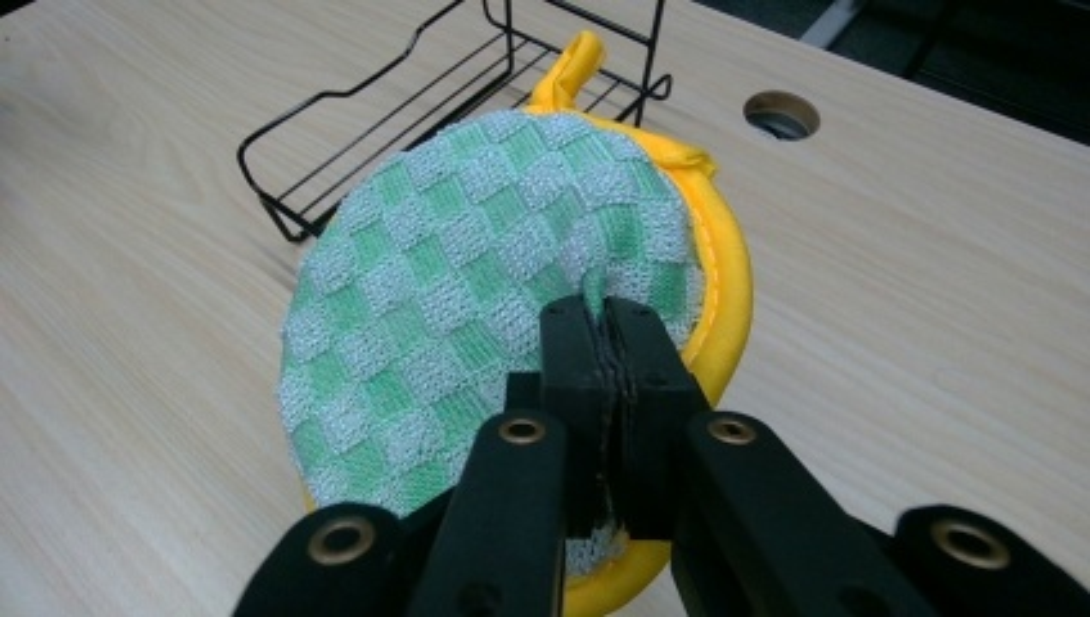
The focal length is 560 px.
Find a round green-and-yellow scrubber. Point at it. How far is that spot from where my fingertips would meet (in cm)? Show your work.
Where the fingertips would meet: pixel (588, 340), depth ≈ 11.2 cm
Round green-and-yellow scrubber: pixel (551, 204), depth ≈ 12.4 cm
Ahead = object depth − fingertip depth = 12.4 − 11.2 = 1.2 cm
Right of the fingertips ≈ -0.7 cm
Down from the fingertips ≈ -2.9 cm
Distance = √(ahead² + right² + down²) = √(1.2² + (-0.7)² + (-2.9)²) = 3.2 cm
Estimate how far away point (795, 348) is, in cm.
28.1
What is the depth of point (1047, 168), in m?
0.342
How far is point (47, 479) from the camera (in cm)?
25.3
